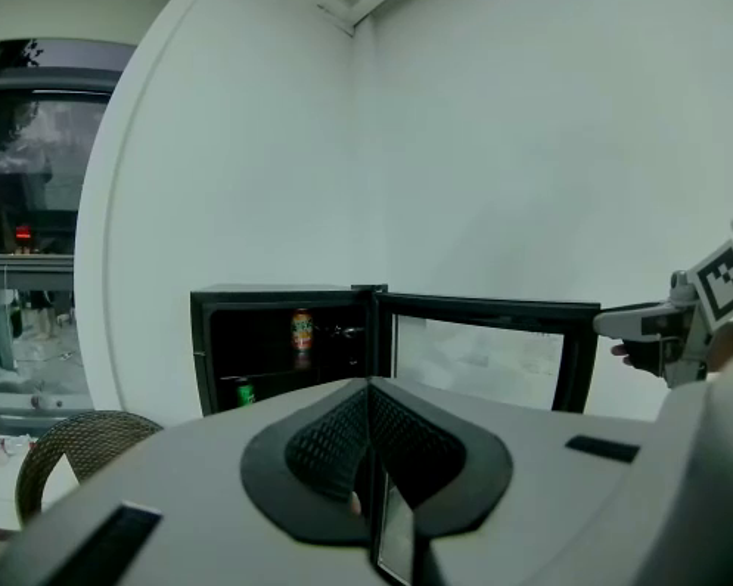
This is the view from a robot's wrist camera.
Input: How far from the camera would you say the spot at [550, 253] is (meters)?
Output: Around 0.513 meters
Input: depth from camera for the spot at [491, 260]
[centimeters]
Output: Around 64.0 centimeters
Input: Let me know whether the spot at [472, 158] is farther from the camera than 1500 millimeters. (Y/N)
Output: N
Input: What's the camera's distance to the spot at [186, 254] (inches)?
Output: Around 22.4 inches
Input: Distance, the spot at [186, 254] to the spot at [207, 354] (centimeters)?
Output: Around 42.1 centimeters
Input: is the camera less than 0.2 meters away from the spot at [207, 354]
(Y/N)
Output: N
